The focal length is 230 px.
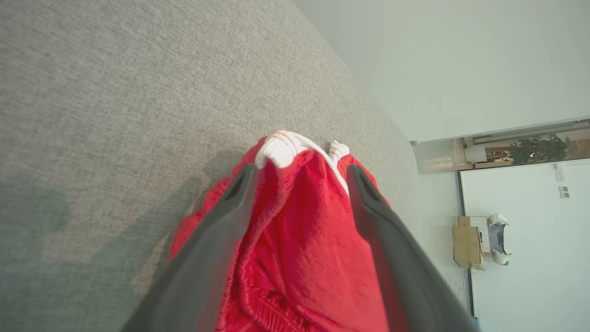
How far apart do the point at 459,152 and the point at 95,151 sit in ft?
15.75

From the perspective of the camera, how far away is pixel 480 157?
12.188 ft

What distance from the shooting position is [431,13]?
538mm

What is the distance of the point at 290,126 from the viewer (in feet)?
0.68

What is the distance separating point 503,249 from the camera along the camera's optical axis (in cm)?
266.1

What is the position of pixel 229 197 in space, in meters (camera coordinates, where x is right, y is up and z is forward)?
(-0.025, -0.015, 0.087)

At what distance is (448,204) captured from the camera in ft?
9.71

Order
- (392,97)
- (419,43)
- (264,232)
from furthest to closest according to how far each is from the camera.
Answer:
(392,97) → (419,43) → (264,232)

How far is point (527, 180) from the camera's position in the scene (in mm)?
2800

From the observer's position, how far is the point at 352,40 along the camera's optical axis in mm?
643

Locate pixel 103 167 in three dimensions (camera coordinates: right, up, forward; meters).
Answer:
(-0.091, -0.004, 0.105)

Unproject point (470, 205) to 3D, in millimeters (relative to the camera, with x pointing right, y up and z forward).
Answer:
(2483, -652, 3115)

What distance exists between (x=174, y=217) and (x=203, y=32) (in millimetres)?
123

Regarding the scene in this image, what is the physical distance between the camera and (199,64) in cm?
14.8

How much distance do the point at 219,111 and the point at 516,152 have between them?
4785 mm

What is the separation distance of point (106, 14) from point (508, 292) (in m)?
4.04

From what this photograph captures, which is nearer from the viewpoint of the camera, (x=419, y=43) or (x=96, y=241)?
(x=96, y=241)

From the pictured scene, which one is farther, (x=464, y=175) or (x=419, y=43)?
(x=464, y=175)

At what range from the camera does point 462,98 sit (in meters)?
0.80

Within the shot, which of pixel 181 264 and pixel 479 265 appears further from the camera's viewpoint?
pixel 479 265

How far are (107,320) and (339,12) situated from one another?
0.68 m

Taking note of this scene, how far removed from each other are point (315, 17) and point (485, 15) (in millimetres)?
412

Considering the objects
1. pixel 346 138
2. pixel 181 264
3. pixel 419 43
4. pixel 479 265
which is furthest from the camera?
pixel 479 265
